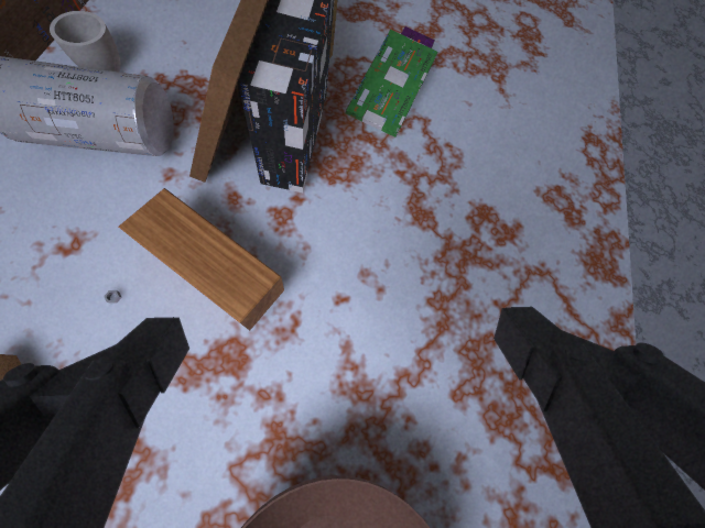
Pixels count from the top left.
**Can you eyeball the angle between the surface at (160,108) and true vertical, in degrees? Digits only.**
0

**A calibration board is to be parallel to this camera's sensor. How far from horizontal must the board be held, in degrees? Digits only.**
21

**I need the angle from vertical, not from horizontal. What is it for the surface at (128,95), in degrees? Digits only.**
76

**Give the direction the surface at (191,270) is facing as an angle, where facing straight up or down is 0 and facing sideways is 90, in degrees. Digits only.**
0

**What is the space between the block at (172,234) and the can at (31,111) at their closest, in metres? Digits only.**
0.053

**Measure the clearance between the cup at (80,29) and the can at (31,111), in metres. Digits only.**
0.030

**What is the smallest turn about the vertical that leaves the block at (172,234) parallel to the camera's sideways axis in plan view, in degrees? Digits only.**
36

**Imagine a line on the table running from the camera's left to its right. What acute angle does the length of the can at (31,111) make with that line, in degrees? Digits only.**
1

